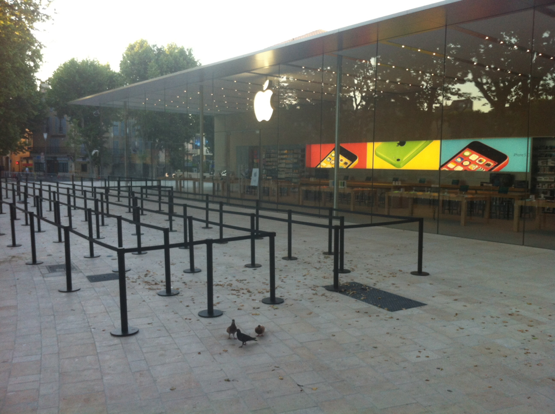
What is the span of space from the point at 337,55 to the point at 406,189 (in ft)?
15.8

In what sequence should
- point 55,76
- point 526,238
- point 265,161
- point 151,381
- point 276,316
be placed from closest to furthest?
point 151,381, point 276,316, point 526,238, point 265,161, point 55,76

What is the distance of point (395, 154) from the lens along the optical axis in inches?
529

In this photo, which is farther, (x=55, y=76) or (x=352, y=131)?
(x=55, y=76)

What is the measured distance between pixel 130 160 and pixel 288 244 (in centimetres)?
1903

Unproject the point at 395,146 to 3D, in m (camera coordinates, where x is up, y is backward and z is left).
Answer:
(1.81, -13.48, -3.54)

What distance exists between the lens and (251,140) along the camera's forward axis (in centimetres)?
1792

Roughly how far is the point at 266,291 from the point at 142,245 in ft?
15.4

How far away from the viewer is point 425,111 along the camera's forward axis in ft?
42.1

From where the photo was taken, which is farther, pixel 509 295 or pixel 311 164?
pixel 311 164

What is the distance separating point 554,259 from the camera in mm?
9125

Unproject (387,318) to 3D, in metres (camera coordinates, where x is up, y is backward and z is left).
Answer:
(-1.37, -5.54, -1.35)

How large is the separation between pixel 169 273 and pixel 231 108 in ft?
43.9

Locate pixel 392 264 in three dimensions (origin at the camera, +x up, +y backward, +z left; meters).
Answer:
(-1.09, -8.51, -2.16)

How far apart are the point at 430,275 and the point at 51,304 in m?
5.86

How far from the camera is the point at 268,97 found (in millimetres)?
17078

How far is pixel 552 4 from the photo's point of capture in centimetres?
977

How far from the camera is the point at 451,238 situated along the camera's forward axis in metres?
11.7

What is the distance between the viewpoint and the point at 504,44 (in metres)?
11.2

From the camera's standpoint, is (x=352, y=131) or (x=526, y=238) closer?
(x=526, y=238)

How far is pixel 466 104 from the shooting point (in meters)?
11.9

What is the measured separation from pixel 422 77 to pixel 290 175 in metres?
5.66

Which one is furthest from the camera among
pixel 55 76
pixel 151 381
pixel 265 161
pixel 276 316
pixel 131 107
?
pixel 55 76
